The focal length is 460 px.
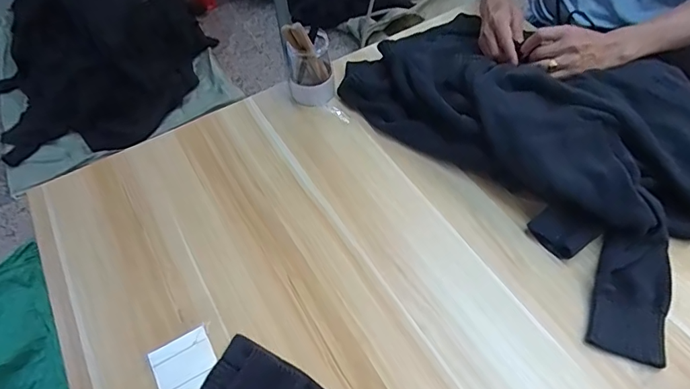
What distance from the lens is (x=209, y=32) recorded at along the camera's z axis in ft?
7.566

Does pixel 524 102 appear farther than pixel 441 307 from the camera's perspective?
Yes

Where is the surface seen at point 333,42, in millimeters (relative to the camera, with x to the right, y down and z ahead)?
(-56, -729, 2207)

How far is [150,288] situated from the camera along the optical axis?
0.659 m

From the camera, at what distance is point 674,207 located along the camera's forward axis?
2.129 feet

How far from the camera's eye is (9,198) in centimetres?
164.3

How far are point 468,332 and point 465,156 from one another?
0.280m

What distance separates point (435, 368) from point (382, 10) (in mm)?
1921

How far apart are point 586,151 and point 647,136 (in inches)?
3.73

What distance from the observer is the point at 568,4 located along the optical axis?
0.942 m

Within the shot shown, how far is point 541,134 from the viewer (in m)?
0.668

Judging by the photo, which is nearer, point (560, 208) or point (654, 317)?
point (654, 317)

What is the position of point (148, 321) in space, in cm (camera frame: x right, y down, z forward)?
(-27.4, 17.6, 64.1)

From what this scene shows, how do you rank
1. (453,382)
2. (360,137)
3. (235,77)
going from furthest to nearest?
(235,77) > (360,137) > (453,382)

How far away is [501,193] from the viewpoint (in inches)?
27.69

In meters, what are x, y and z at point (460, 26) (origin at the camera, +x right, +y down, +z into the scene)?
(0.243, -0.353, 0.969)

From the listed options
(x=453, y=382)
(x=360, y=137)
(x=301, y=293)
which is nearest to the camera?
(x=453, y=382)

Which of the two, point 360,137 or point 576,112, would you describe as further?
point 360,137

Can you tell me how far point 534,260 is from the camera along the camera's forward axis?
0.663m

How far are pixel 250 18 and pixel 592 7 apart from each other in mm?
1773

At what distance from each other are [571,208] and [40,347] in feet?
4.572

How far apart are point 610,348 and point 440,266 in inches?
8.85

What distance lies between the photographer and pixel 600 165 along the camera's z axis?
0.622 m
